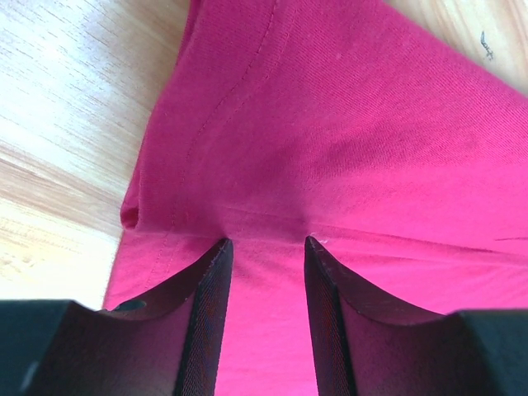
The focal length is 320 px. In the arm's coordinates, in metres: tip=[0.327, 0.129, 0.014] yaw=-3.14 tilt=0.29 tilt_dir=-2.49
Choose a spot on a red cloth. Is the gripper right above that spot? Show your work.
Red cloth: at (319, 119)
Spot straight below the gripper: (265, 240)
Gap right in the picture: about 0.020 m
Gap up in the picture: about 0.059 m
Picture right, in the arm's axes = (cos(yaw), sin(yaw)) = (cos(-3.14), sin(-3.14)) = (-1.000, -0.002)
Picture up, in the arm's axes = (-sin(yaw), cos(yaw)) = (0.002, -1.000)
Move = gap right * picture right + gap up * picture up = 0.020 * (-1.000, -0.002) + 0.059 * (0.002, -1.000) = (-0.020, -0.059) m
Target = tip + move = (0.327, 0.129) + (-0.020, -0.059) = (0.307, 0.070) m
Distance to move = sqrt((-0.020)^2 + (-0.059)^2) = 0.062 m
Lined up (within 0.02 m)? 0.062 >= 0.02, so no
